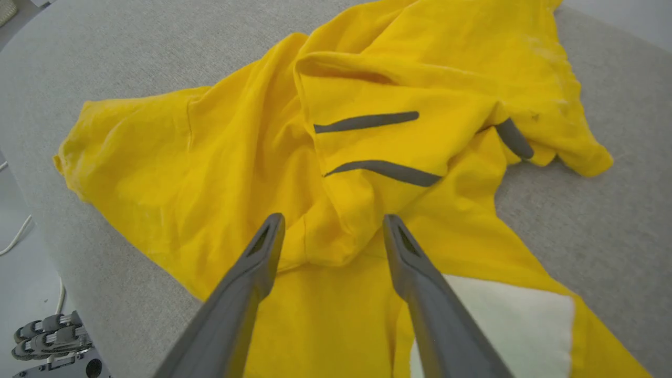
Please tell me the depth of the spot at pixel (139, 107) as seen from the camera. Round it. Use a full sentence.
The distance from the camera to the spot at pixel (139, 107) is 16 cm.
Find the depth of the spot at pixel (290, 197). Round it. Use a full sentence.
The spot at pixel (290, 197) appears at a camera distance of 14 cm.
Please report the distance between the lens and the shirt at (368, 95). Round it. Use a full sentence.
From the viewpoint of this photo, the shirt at (368, 95) is 13 cm away.
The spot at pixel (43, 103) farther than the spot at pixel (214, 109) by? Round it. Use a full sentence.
Seen from the camera, the spot at pixel (43, 103) lies further off than the spot at pixel (214, 109) by about 6 cm.
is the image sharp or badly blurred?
fairly sharp, slightly soft
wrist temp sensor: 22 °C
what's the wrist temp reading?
The wrist temp sensor reads 22 °C.
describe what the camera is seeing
A two-fingered gripper is above a crumpled yellow garment with dark stripes and a white patch, lying on a grey surface.
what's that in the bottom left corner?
a metallic mechanical part
